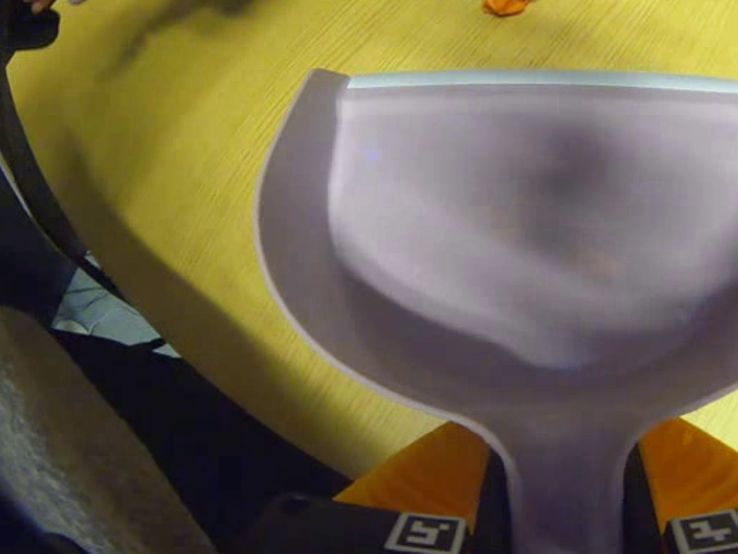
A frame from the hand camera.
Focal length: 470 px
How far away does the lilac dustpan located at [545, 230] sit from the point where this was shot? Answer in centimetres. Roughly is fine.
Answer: 17
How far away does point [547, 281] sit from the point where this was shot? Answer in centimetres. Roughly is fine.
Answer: 17
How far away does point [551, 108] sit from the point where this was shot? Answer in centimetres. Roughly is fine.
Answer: 16
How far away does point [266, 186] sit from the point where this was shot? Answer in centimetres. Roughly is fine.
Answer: 17
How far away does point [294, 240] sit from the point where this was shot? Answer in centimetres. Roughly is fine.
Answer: 18
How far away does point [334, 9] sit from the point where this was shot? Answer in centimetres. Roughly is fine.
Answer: 26
